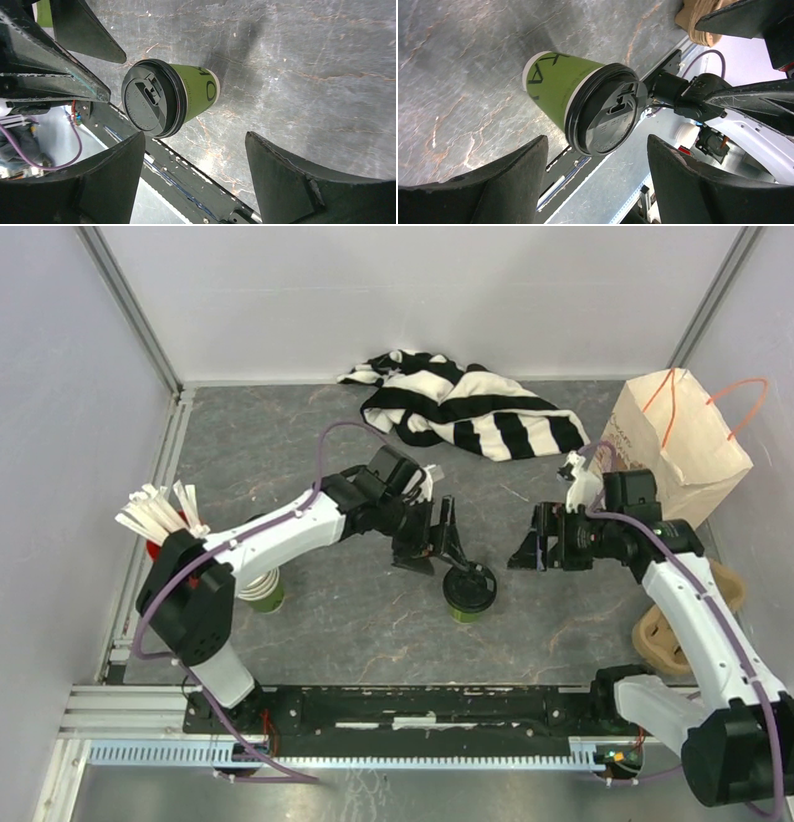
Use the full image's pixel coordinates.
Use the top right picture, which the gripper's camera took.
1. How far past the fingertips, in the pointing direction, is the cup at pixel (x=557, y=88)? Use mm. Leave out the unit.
46
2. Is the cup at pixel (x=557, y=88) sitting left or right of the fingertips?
left
